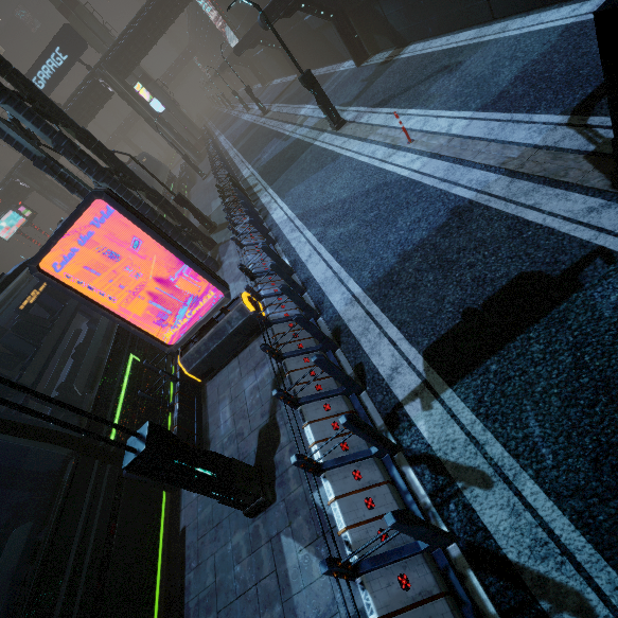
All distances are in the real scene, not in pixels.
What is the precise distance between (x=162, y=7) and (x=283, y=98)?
1573 centimetres

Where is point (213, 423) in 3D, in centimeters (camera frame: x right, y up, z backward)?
(-229, -274, -806)

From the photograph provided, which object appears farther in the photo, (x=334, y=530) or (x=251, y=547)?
(x=251, y=547)

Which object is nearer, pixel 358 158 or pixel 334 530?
pixel 334 530

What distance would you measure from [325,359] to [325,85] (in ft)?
70.1

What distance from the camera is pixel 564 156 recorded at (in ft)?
19.7

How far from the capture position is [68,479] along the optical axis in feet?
20.0

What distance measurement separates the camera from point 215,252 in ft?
51.3

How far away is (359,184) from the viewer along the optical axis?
408 inches

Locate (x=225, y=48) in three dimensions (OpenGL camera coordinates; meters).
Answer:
(-12.22, 37.91, -48.87)

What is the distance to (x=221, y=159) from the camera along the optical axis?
2302cm

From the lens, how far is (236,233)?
1237 cm

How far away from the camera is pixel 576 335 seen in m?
4.32

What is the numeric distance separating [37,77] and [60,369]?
107ft

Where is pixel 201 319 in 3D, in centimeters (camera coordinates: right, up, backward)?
(-274, -27, -858)

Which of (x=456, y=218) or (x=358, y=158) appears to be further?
(x=358, y=158)

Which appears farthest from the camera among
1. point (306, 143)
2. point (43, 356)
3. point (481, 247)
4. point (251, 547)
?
point (306, 143)

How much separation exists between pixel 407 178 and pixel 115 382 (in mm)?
9239

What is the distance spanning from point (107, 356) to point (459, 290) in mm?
8764

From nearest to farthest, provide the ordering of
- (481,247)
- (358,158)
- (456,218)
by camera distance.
(481,247) → (456,218) → (358,158)

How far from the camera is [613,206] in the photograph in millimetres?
5006

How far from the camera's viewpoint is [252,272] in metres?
9.56

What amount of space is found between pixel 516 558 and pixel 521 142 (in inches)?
283
